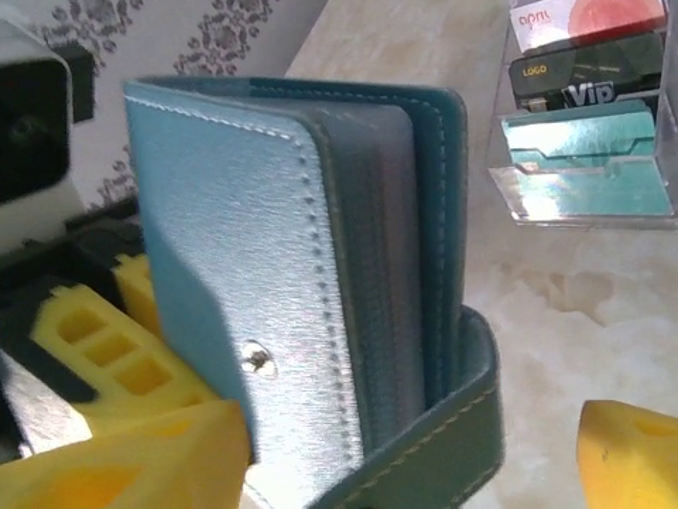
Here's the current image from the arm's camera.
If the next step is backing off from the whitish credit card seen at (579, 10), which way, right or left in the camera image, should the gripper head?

left

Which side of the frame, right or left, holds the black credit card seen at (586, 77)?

right

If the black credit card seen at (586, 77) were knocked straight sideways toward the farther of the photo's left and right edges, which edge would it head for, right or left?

left

